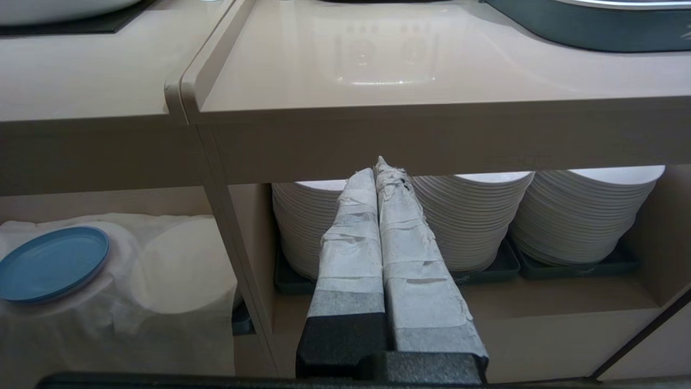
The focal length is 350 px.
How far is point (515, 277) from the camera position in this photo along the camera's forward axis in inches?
29.15

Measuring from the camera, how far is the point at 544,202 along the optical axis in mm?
673

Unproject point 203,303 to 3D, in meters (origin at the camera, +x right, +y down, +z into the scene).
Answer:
(-0.259, 0.196, 0.631)

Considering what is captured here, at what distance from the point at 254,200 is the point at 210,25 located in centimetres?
25.7

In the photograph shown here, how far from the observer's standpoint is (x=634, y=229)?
74.6 centimetres

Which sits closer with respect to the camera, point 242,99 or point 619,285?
point 242,99

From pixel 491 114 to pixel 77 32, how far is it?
612 mm

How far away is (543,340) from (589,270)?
0.18 m

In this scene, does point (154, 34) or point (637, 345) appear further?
point (637, 345)

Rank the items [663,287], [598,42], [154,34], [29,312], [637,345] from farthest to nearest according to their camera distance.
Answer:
[637,345]
[663,287]
[29,312]
[154,34]
[598,42]

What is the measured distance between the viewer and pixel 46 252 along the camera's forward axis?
715mm

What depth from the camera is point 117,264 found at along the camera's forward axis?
0.69 m

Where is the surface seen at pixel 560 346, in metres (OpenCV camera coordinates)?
(0.506, 0.349, 0.791)

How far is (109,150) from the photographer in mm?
361

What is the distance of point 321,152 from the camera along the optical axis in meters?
0.38

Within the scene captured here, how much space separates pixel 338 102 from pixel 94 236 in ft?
2.24

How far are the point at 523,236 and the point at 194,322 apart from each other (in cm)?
69.7

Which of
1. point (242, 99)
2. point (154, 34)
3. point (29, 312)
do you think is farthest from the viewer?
point (29, 312)

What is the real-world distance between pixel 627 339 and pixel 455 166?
2.583 ft

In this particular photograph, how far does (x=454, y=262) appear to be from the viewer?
696 mm

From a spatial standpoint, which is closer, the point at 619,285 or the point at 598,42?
the point at 598,42

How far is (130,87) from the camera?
1.247 ft

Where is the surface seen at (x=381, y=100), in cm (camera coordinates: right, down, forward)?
(3.8, -9.9, 35.0)
